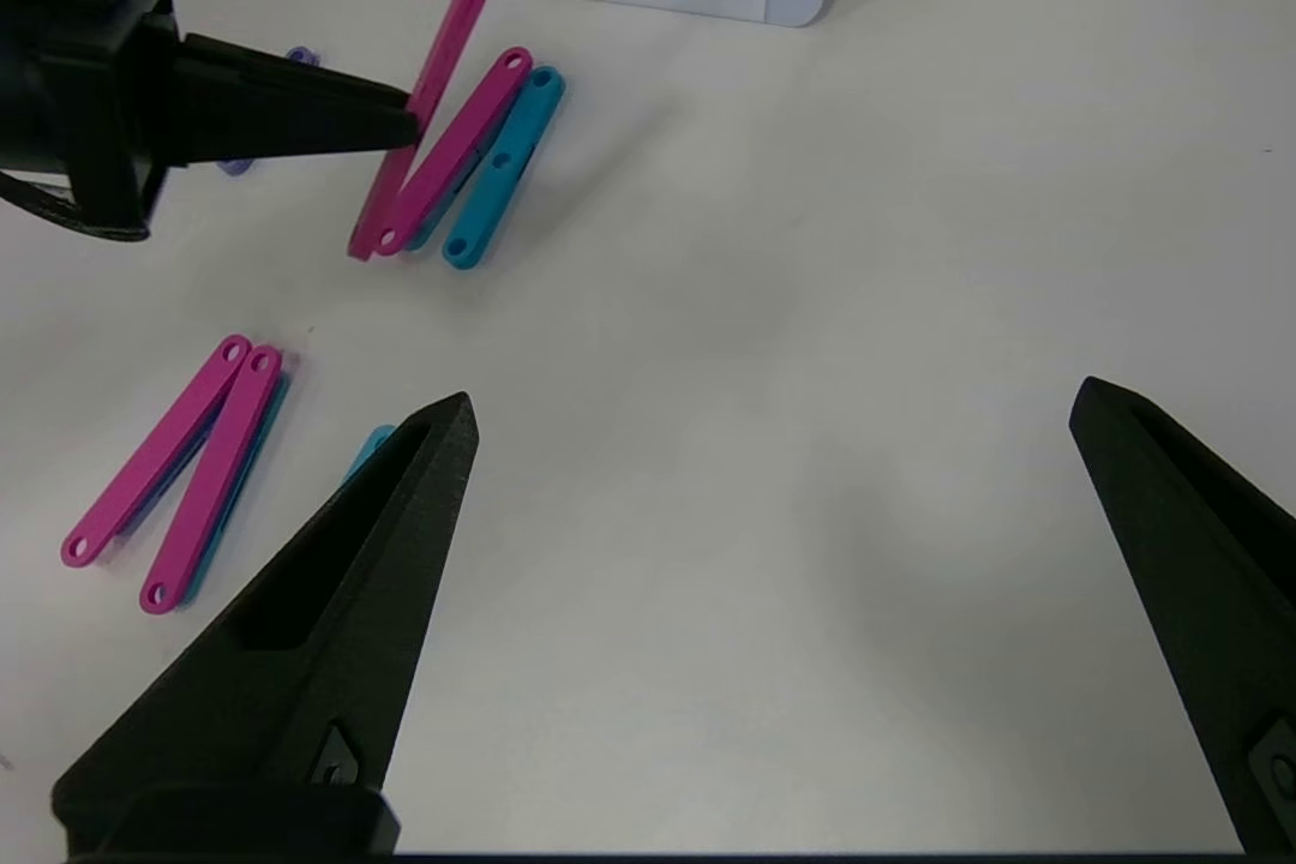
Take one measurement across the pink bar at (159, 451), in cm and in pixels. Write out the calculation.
True size: about 12.9 cm
Endpoints: (69, 565), (248, 341)
Size in pixels = sqrt((248 - 69)^2 + (565 - 341)^2) = 287 px
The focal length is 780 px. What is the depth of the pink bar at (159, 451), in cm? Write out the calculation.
Distance = focal length * true size / size in pixels = 780 * 12.9 / 287 = 35.1 cm
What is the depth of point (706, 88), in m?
0.378
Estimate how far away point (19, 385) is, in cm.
42.3
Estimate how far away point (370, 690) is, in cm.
8.6
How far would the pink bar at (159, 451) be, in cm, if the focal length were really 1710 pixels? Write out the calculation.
Distance = focal length * true size / size in pixels = 1710 * 12.9 / 287 = 76.9 cm
